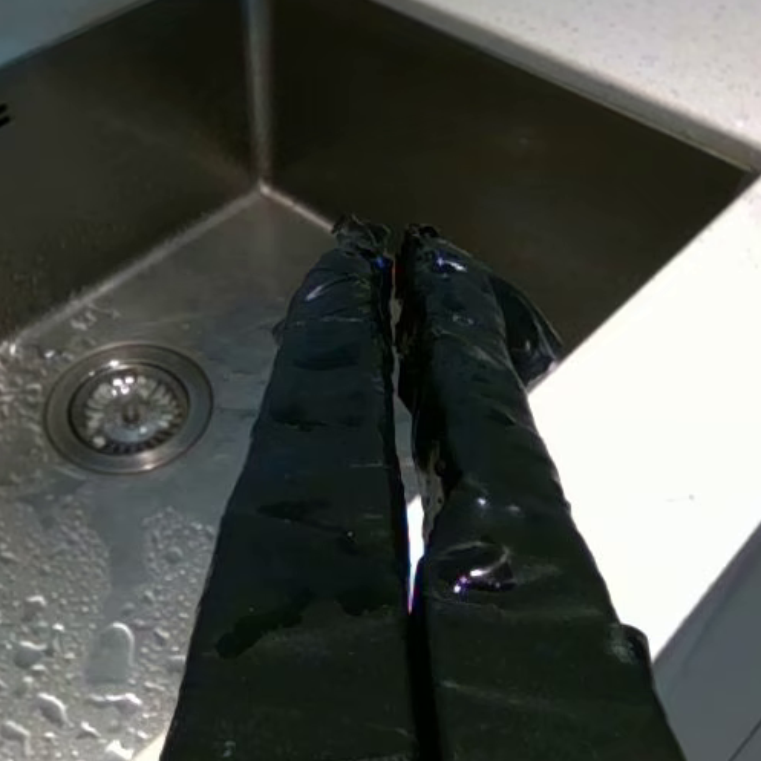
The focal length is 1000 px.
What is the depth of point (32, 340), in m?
0.716
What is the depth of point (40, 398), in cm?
68.1
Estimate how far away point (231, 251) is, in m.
0.770
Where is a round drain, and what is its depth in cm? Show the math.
Position in the image: (132, 392)
Edge pixels: (46, 408), (210, 408)
Apparent size = 210 - 46 = 164 px
True size: about 11.1 cm
Distance = focal length * true size / apparent size = 1000 * 11.1 / 164 = 67.7 cm
